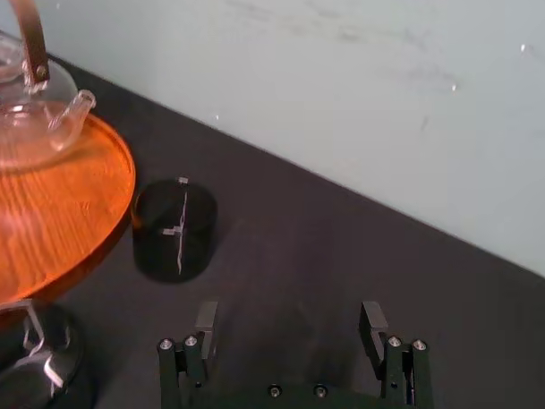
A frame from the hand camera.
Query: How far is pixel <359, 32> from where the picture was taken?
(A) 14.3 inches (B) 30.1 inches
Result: A
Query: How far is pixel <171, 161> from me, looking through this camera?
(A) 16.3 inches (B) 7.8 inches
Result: A
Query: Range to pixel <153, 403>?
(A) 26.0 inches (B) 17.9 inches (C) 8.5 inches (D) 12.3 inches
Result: C
